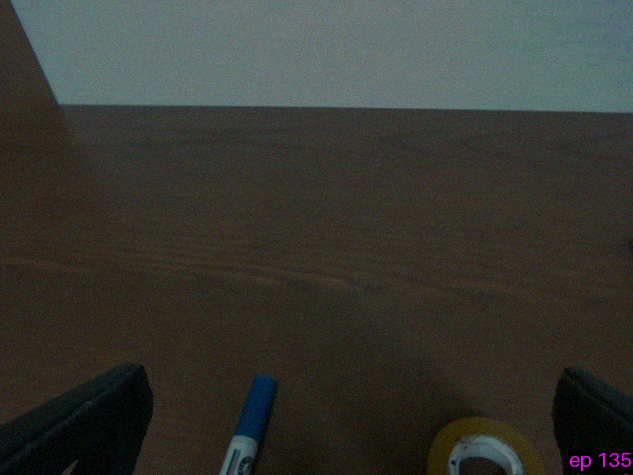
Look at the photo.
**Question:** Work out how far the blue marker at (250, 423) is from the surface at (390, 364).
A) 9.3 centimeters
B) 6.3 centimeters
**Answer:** A

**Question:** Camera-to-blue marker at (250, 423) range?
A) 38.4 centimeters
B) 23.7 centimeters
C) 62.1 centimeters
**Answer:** B

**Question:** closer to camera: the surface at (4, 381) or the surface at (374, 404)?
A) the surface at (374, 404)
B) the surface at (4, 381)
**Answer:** A

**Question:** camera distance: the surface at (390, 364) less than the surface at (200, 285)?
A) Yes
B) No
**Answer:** A

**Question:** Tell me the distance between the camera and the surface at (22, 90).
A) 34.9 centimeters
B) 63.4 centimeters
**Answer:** B

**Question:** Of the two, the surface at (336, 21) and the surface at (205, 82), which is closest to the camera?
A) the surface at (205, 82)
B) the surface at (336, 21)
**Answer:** B

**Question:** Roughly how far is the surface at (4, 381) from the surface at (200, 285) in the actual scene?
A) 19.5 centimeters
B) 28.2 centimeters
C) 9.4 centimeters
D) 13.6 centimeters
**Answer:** D

